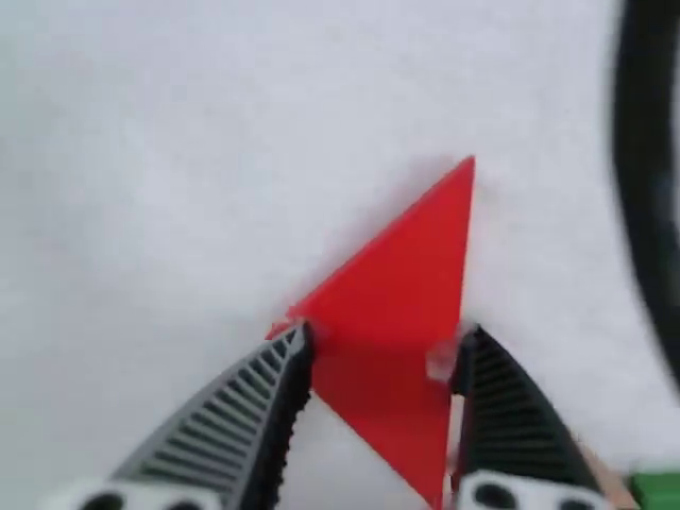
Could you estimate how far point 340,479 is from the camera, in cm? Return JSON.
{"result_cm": 15.5}

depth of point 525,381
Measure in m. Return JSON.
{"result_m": 0.101}

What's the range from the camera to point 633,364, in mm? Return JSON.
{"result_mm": 127}

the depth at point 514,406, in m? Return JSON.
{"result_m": 0.096}

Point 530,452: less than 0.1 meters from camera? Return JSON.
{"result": true}

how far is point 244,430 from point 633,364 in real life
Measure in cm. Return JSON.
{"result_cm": 10.3}

